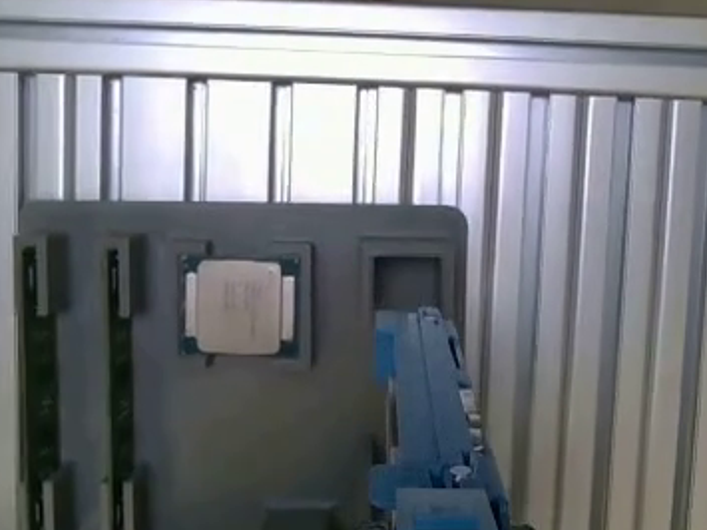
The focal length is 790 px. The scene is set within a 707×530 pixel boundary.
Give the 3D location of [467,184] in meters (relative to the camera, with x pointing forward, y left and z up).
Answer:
(0.364, -0.053, 0.038)

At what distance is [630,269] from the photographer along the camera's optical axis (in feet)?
1.20

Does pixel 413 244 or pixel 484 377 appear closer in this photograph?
pixel 413 244

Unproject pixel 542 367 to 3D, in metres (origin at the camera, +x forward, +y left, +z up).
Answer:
(0.371, -0.090, -0.048)

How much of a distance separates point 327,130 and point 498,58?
86 mm

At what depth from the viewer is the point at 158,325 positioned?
364 mm

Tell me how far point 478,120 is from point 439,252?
6.6 cm

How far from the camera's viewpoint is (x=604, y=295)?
0.37 metres

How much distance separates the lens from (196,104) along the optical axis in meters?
0.37

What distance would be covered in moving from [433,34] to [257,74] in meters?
0.08

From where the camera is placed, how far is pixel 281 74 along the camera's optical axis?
14.22 inches

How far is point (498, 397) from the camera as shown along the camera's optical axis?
0.37m

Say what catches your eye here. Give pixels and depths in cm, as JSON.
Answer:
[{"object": "tray", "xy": [325, 244], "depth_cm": 35.8}]

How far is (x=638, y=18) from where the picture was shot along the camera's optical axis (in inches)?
13.91

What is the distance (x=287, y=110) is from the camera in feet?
1.20

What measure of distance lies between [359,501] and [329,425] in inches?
1.54
